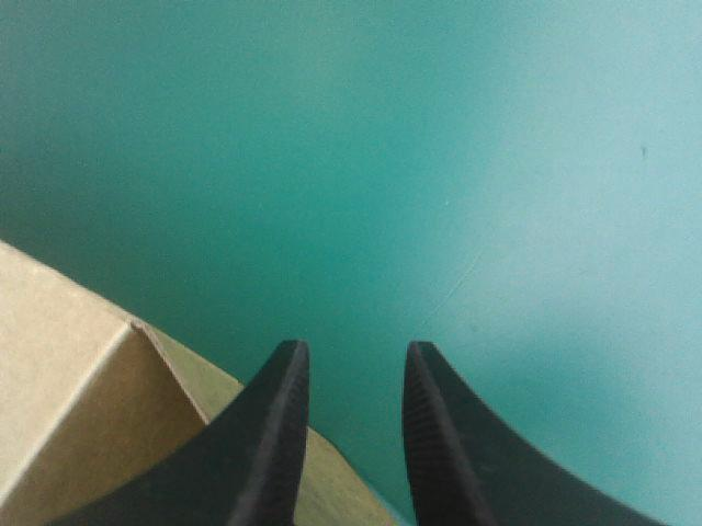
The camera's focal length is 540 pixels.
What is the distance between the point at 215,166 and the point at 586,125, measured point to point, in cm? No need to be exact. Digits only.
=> 22
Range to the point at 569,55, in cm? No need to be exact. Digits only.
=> 29
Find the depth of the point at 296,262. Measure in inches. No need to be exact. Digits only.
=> 13
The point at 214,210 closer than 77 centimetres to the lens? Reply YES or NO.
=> YES
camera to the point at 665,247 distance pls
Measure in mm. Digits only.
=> 255
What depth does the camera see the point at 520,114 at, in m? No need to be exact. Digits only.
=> 0.29
